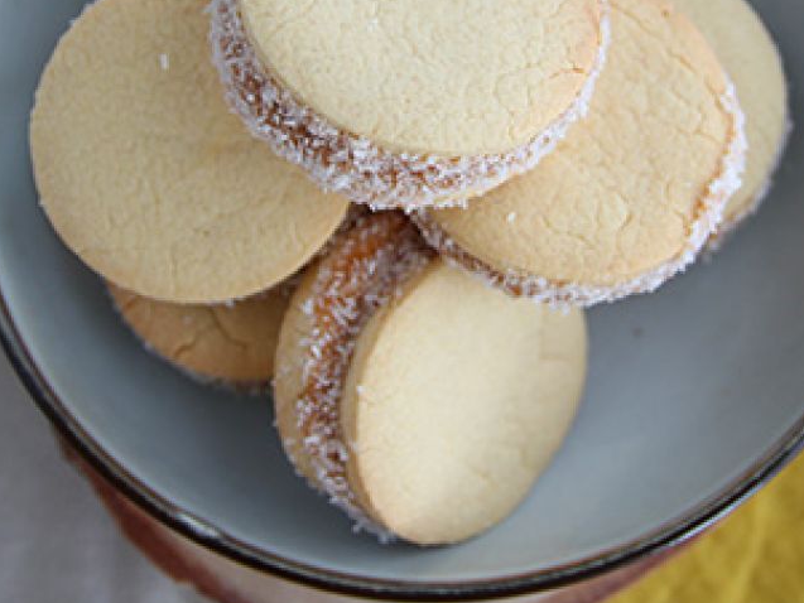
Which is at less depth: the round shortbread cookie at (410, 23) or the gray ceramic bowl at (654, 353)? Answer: round shortbread cookie
